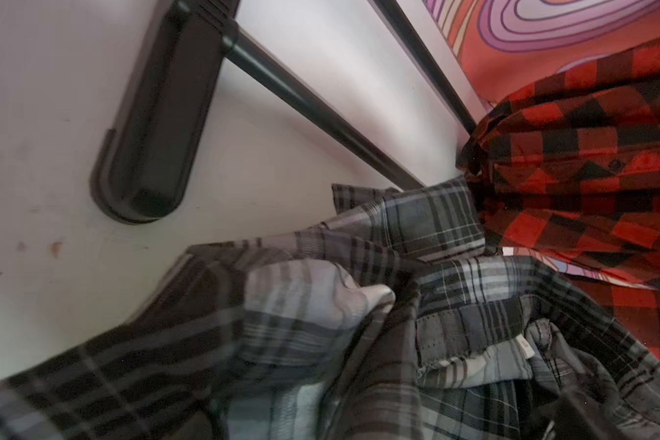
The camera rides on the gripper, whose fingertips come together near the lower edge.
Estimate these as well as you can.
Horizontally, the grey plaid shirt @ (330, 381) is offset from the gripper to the left.
